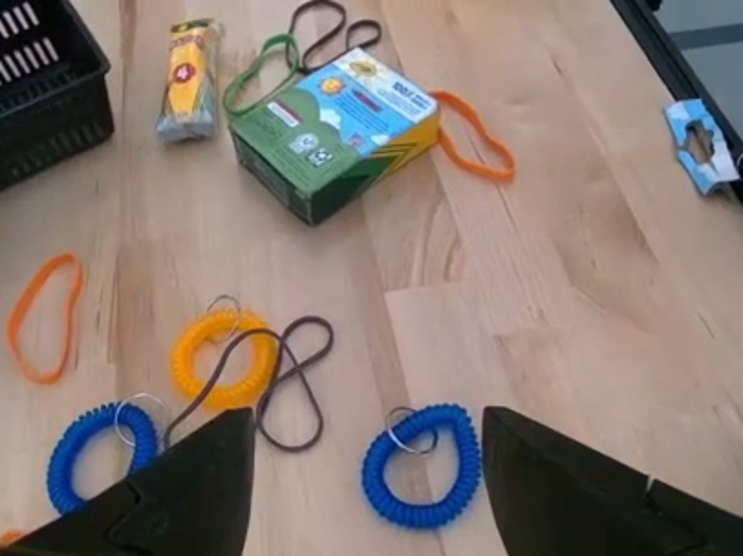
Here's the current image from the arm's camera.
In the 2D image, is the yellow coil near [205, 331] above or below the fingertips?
Above.
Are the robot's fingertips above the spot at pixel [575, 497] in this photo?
Yes.
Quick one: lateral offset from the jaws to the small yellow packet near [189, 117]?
Left 3.4 in.
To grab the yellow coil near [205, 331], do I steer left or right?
Left.
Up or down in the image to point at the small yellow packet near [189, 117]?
Up.
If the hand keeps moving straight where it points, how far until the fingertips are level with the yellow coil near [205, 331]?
Roughly 7.2 in.
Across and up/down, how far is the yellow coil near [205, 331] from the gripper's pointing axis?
Left 2.6 in, down 1.8 in.
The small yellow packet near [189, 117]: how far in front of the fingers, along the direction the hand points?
Roughly 10.6 in.
